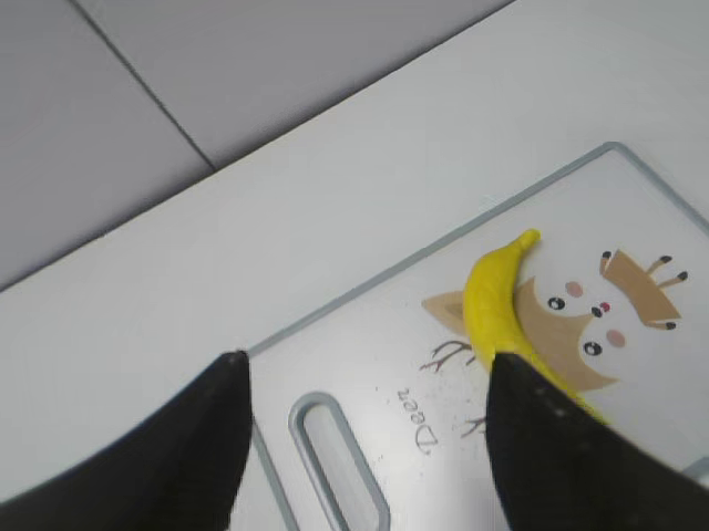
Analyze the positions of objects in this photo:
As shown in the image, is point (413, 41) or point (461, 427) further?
point (413, 41)

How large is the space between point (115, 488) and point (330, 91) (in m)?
0.502

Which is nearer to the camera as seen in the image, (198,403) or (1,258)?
(198,403)

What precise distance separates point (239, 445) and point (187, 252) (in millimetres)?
409

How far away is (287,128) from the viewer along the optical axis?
54.6 cm

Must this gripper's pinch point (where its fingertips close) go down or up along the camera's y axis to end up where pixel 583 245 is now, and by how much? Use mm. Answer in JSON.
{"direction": "up", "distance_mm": 36}

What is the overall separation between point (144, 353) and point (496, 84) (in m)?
0.391

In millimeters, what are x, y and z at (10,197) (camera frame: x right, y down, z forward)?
(-289, -43, 457)

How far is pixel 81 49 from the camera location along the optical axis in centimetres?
38.9

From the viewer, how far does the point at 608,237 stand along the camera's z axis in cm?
41.1

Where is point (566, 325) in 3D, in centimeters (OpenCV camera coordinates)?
(14.8, 5.4, 38.8)

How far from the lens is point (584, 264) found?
405mm

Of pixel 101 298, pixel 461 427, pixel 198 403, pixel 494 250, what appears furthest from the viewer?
pixel 101 298

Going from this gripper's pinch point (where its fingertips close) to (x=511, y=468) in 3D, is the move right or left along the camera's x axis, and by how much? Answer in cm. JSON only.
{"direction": "right", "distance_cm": 2.7}

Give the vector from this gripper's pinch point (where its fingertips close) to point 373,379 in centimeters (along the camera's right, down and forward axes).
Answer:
(1.0, 6.4, 28.3)

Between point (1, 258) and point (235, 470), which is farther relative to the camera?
point (1, 258)

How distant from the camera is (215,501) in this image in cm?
9.7

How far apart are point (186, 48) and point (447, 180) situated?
23.6cm

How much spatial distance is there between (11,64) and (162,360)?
0.244 meters

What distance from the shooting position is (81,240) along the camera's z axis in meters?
0.532

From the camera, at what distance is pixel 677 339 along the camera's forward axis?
1.213 ft

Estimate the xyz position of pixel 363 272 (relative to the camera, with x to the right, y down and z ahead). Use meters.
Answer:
(0.005, 0.019, 0.448)

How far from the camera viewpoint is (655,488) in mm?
71

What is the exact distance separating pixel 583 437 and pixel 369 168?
421 millimetres

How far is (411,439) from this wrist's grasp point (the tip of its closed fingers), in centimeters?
27.9

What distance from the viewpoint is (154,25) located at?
40.2 centimetres

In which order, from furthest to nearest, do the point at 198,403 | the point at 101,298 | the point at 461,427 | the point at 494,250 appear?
1. the point at 101,298
2. the point at 494,250
3. the point at 461,427
4. the point at 198,403
